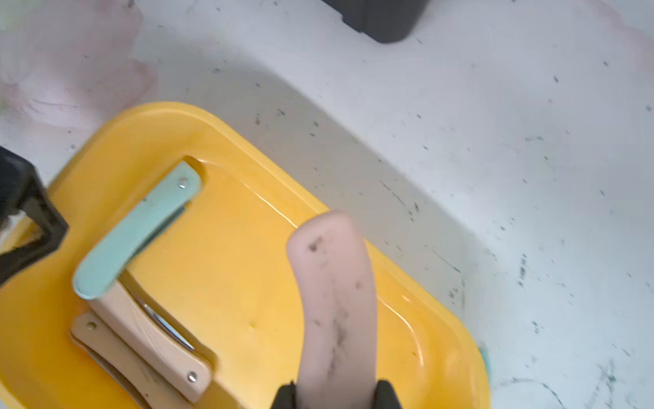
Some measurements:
camera range to the mat at (615, 148) - 27.0 centimetres.
the box at (151, 112) camera distance - 20.0 centimetres.
est. distance the mat at (615, 148) to the surface at (149, 197) - 31.8 centimetres.
the surface at (573, 246) distance from lens - 26.4 centimetres.
the surface at (149, 197) depth (from camera) - 24.5 centimetres.
the surface at (511, 326) range from camera - 25.9 centimetres.
the surface at (518, 26) camera depth - 27.6 centimetres.
camera range to the surface at (18, 66) - 26.6 centimetres.
